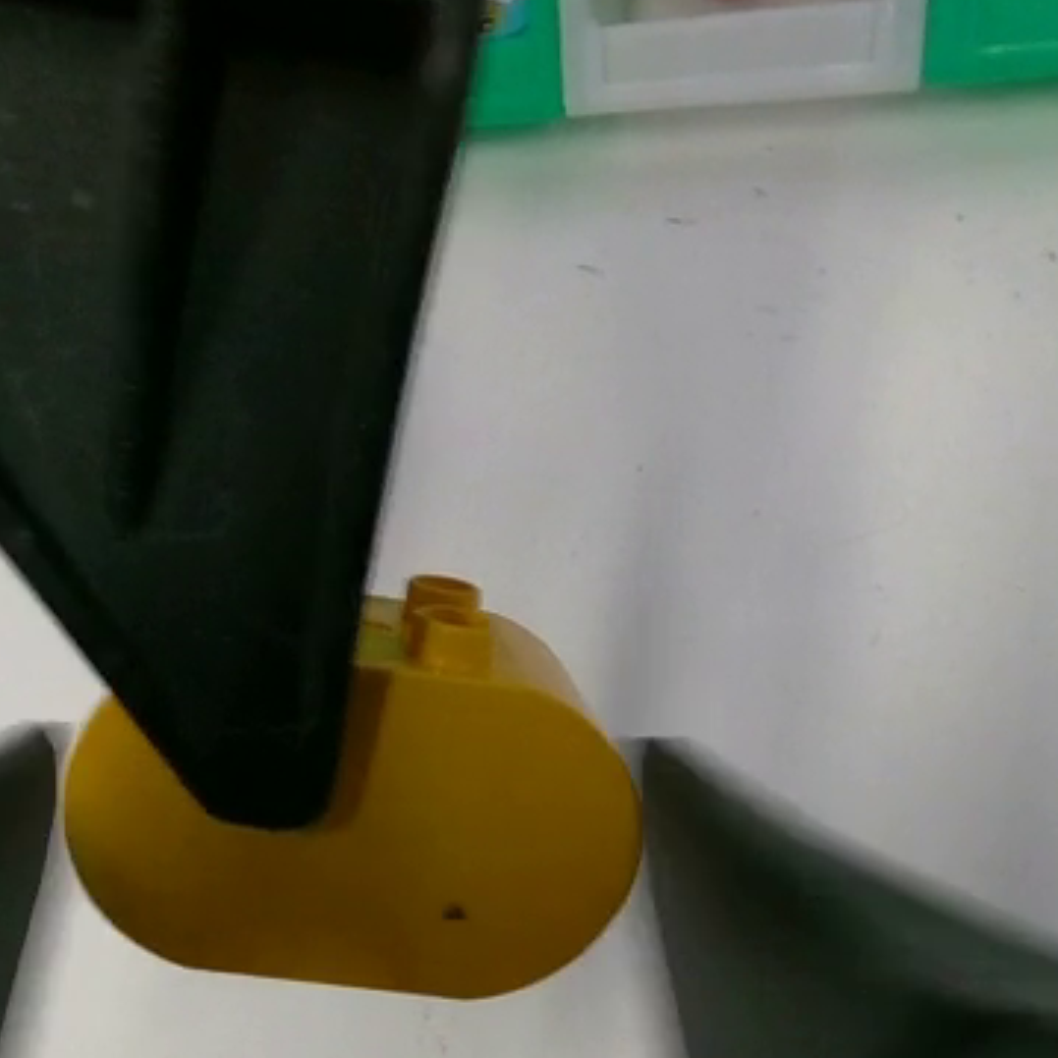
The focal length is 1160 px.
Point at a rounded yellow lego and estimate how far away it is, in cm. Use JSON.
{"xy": [475, 847], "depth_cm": 12.0}
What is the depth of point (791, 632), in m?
0.350
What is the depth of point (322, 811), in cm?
11.6
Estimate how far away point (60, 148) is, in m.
0.088
